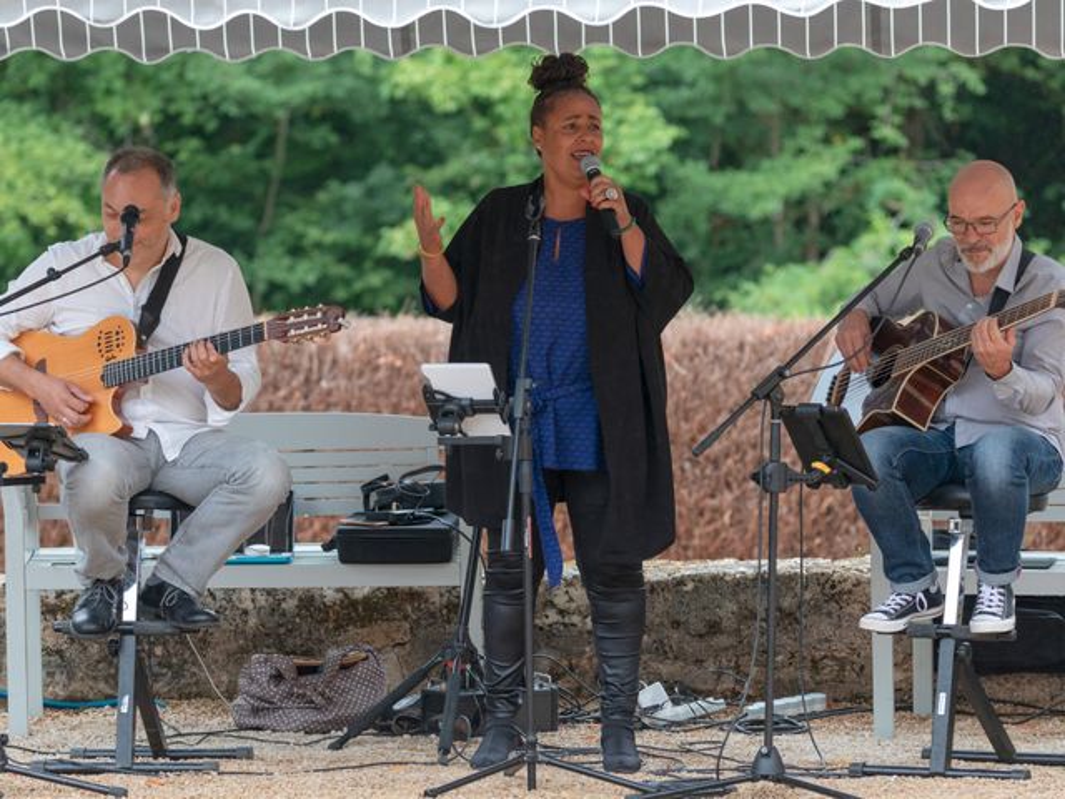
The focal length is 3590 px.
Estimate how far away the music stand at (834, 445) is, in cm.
920.8
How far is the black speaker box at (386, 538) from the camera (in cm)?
1110.3
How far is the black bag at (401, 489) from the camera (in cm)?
1167.1
